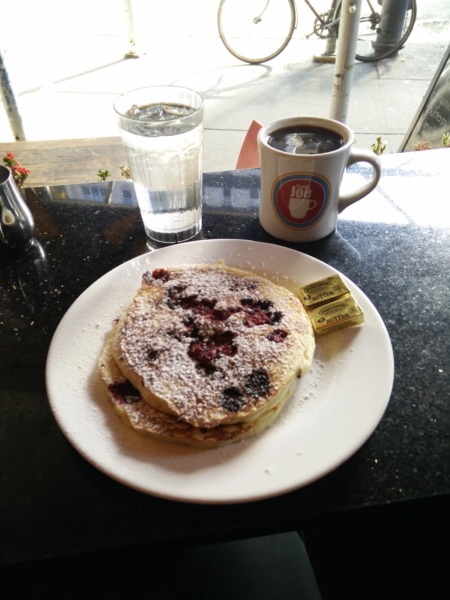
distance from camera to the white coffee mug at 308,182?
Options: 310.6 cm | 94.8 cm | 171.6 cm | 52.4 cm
52.4 cm

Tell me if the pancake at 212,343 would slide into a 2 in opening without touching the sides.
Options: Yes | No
No

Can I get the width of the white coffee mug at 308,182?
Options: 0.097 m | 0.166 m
0.097 m

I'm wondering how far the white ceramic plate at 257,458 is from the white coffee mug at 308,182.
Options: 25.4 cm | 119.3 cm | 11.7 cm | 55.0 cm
25.4 cm

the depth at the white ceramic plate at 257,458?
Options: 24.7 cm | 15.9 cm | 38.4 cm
38.4 cm

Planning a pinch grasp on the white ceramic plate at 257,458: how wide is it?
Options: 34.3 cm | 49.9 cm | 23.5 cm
23.5 cm

